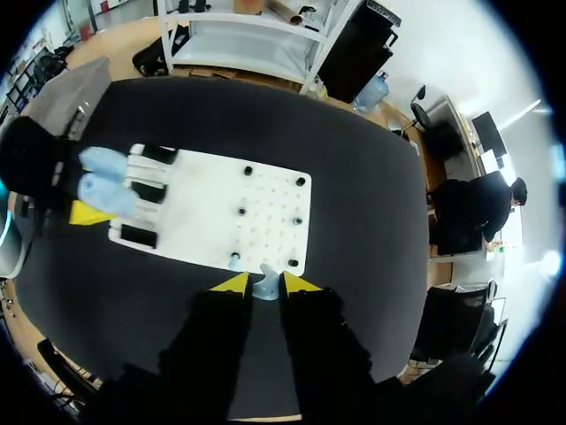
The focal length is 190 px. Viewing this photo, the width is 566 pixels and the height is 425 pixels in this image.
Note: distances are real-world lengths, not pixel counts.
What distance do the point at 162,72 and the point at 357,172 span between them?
5.421 ft

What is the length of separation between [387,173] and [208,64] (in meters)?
1.44

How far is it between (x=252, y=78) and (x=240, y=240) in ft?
4.83

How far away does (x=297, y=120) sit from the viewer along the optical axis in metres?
0.32

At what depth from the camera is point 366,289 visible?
0.28 metres

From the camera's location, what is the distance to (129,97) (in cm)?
25.1

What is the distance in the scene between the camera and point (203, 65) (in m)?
1.13

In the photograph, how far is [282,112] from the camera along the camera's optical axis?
319mm

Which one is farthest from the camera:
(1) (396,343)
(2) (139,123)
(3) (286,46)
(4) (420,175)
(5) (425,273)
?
(3) (286,46)

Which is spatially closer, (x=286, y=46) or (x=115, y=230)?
(x=115, y=230)

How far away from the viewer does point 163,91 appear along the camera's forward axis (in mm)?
271

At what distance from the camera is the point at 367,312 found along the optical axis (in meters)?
0.27

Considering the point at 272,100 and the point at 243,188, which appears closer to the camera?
the point at 243,188

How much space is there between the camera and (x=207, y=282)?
0.23 m

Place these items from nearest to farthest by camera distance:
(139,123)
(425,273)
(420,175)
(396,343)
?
(139,123), (396,343), (425,273), (420,175)

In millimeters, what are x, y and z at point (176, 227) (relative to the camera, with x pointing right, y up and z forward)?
(-129, -29, 229)

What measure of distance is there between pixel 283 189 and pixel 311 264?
0.12 meters

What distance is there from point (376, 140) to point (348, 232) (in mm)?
243

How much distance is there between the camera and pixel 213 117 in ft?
0.93

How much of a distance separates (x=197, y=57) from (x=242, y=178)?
1445 millimetres

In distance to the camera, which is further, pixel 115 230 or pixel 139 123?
pixel 139 123

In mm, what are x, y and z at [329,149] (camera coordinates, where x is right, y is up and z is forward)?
(106, 106, 325)

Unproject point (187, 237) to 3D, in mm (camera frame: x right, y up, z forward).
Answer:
(-114, -42, 231)
